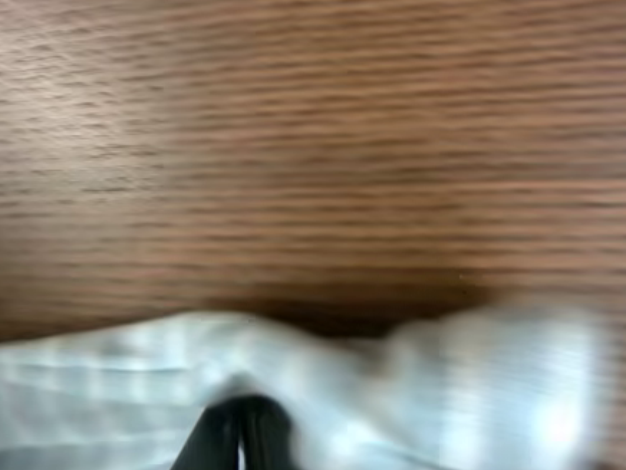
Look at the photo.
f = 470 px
[request] what depth is point (96, 387) at
Report lengths in cm. Return JSON.
[reply] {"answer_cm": 9.7}
[request] Need depth of point (16, 469) from the camera. Report lengths in cm. Return JSON.
[reply] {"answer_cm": 10.5}
[request] Give the 3D distance separating point (211, 367) and point (96, 387). Report lengths in cm. Return JSON.
[reply] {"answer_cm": 2.9}
[request] How far does the camera sit from point (115, 272) in cm? Return JSON.
[reply] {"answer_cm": 9.8}
[request] distance camera point (211, 367)
Report lengths in cm. Return JSON.
[reply] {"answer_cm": 9.1}
[request] From this vantage point, how far off is point (27, 164) in cm? Return JSON.
[reply] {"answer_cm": 9.5}
[request] What's the camera's distance to point (13, 450) in cm? Return JSON.
[reply] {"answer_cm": 10.5}
